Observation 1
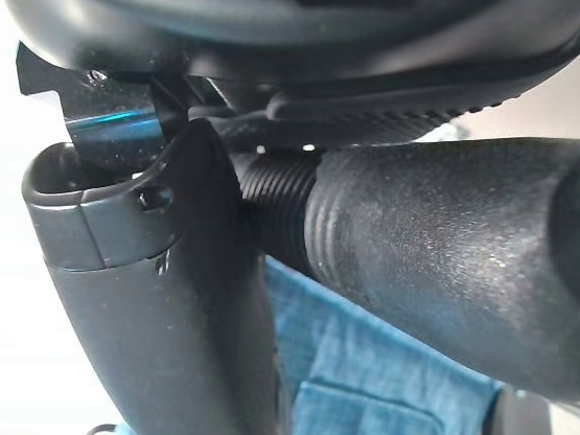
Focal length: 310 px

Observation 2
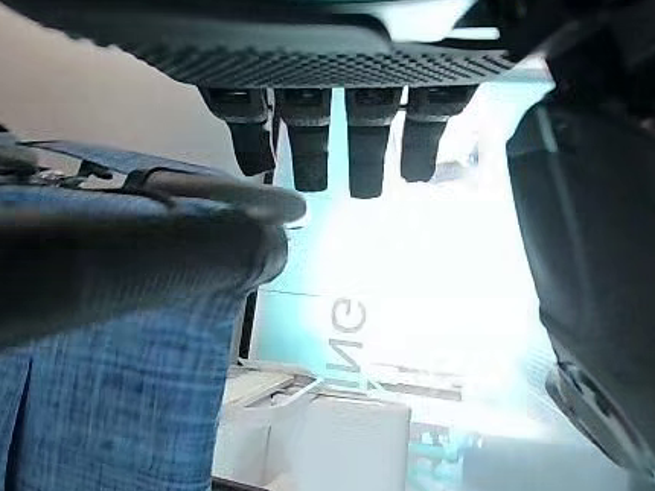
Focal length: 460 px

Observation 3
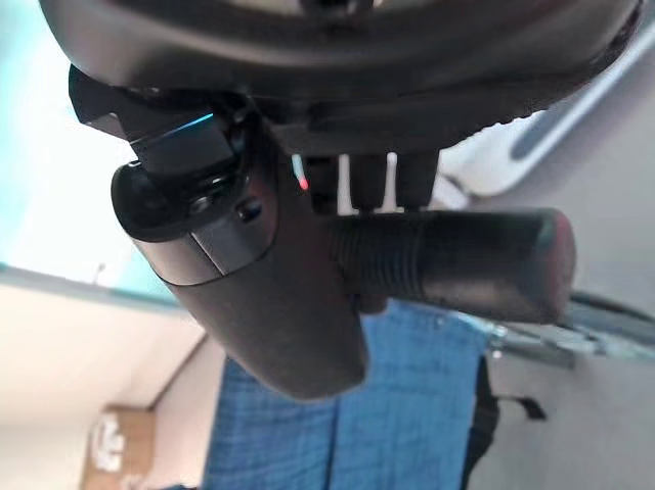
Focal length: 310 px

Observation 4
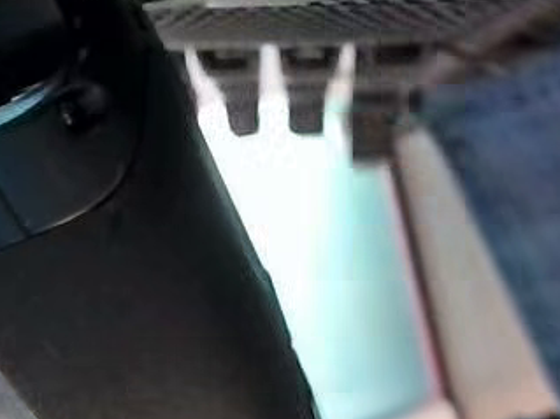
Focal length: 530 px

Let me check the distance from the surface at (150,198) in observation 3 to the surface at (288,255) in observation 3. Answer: around 29 mm
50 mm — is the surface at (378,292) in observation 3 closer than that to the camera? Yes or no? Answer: no
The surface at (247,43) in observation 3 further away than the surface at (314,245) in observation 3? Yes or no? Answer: no
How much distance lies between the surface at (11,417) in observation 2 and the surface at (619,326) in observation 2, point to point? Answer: around 281 mm
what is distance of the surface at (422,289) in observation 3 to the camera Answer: around 87 mm
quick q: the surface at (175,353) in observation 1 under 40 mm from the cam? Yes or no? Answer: no
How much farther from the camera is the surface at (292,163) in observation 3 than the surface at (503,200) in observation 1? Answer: 32 mm
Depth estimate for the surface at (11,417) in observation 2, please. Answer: around 244 mm
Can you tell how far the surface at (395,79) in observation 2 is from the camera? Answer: around 80 mm
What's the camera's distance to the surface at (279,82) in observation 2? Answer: around 85 mm
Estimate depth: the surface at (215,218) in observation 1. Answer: around 62 mm
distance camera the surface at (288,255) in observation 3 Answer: around 67 mm
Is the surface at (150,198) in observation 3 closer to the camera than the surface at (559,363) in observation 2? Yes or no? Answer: yes
